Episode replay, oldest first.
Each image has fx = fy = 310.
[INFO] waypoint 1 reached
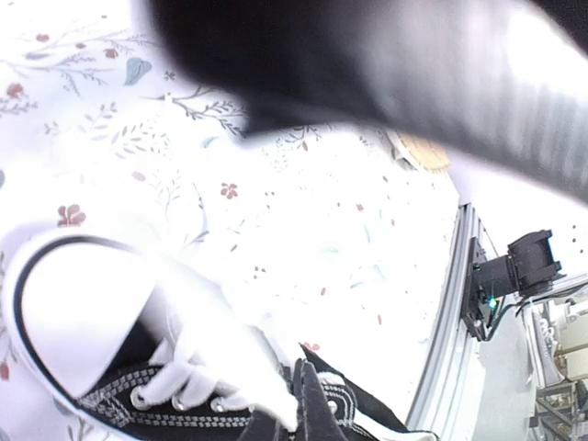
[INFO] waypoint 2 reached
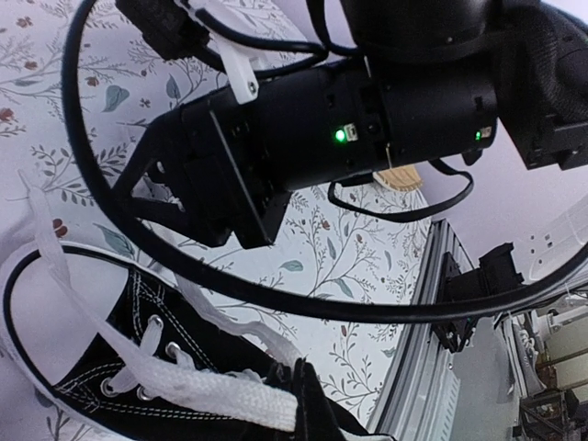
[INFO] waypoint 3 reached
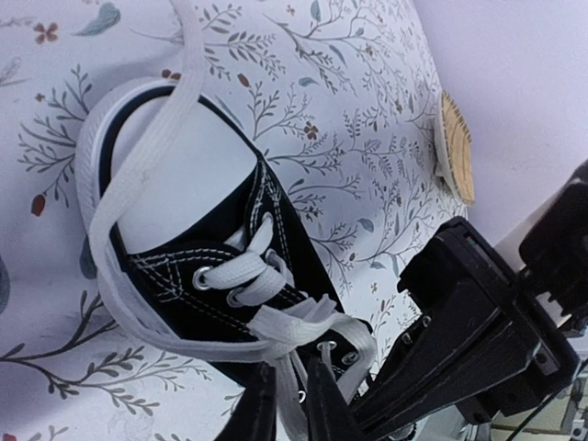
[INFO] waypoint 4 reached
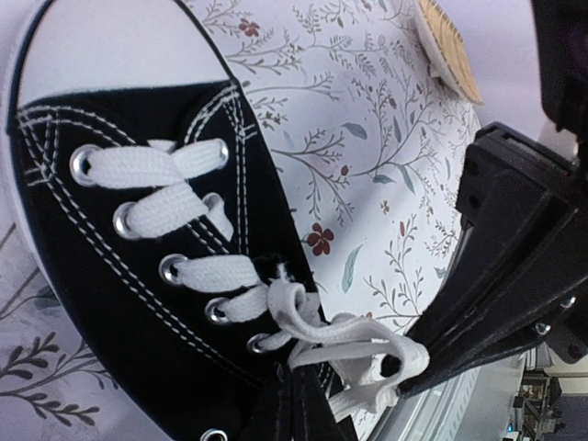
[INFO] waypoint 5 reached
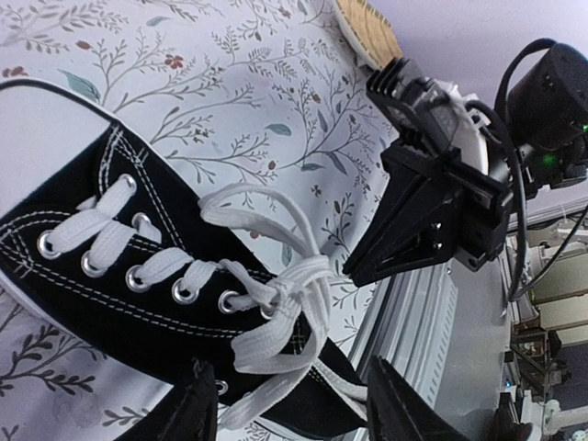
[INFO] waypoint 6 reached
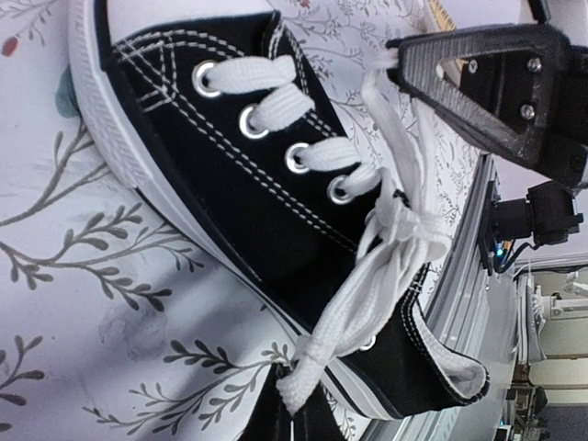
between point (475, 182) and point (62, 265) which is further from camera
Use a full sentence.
Of the two, point (475, 182) and point (62, 265), the farther is point (475, 182).
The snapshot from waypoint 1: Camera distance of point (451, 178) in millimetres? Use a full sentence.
The scene depth at point (451, 178) is 588 mm.
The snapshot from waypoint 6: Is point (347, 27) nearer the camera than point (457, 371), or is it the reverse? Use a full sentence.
Of the two, point (347, 27) and point (457, 371), the one nearest the camera is point (457, 371).
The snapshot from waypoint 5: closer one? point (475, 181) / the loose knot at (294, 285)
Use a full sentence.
The nearer to the camera, of point (475, 181) and the loose knot at (294, 285), is the loose knot at (294, 285).
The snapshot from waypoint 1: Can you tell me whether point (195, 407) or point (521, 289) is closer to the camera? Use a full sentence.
Comparing point (195, 407) with point (521, 289), the nearer to the camera is point (195, 407).
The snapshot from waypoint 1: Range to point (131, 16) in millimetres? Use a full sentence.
Point (131, 16) appears at a camera distance of 205 mm.
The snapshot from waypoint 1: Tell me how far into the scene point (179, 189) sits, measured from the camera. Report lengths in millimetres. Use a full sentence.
Point (179, 189) has a depth from the camera of 183 mm.
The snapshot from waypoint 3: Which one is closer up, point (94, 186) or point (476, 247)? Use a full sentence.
Measured from the camera, the closer of point (94, 186) and point (476, 247) is point (94, 186).
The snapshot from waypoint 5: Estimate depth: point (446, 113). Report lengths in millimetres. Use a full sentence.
Point (446, 113) sits 139 mm from the camera.
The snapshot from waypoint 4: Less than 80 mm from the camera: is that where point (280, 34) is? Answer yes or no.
no
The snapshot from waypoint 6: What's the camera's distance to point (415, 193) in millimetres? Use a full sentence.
Measured from the camera, point (415, 193) is 91 mm away.
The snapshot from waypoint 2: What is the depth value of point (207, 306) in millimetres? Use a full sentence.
The distance from the camera to point (207, 306) is 176 mm.
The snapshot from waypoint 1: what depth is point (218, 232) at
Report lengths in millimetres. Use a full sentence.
Point (218, 232) has a depth from the camera of 190 mm.
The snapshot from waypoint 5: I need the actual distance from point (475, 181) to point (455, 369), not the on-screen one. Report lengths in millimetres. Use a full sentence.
The Euclidean distance from point (475, 181) to point (455, 369) measures 309 mm.
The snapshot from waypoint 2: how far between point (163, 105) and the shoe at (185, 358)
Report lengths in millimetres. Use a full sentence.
The estimated distance from the shoe at (185, 358) to point (163, 105) is 204 mm.
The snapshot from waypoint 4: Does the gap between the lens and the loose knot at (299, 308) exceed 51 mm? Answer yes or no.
yes
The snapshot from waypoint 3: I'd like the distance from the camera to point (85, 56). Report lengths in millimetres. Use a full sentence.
Point (85, 56) appears at a camera distance of 105 mm.
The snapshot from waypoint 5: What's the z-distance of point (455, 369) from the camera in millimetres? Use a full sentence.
Along the camera's viewing axis, point (455, 369) is 348 mm out.
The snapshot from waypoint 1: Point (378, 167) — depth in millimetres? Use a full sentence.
The scene depth at point (378, 167) is 358 mm.
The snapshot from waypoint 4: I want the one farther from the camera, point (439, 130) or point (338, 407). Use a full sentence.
Depth comparison of point (439, 130) and point (338, 407): the farther is point (439, 130).
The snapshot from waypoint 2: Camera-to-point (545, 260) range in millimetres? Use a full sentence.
The estimated depth of point (545, 260) from the camera is 302 mm.
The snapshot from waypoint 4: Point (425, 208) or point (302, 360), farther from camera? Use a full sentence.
Between point (425, 208) and point (302, 360), the one lying at greater depth is point (425, 208).
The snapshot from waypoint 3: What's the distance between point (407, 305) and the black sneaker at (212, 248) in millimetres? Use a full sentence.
From point (407, 305) to the black sneaker at (212, 248) it is 271 mm.
